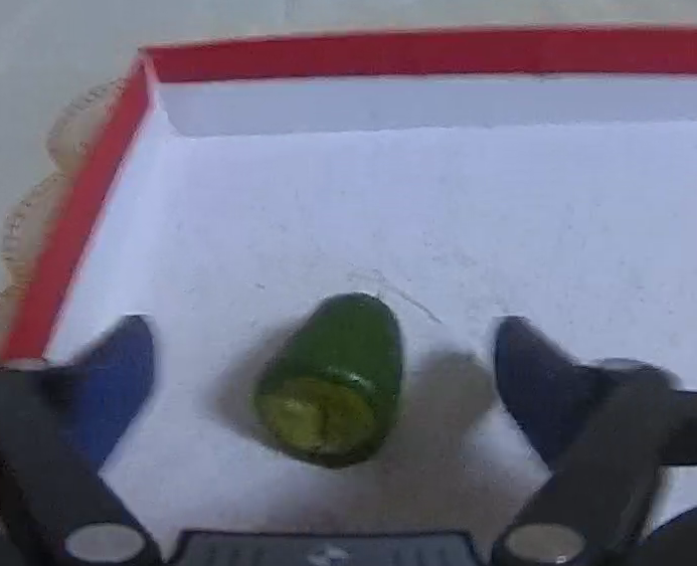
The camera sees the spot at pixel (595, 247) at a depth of 7.9 in.
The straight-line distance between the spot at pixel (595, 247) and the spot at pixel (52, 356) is 5.6 in.
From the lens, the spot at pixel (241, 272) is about 8.0 in away.
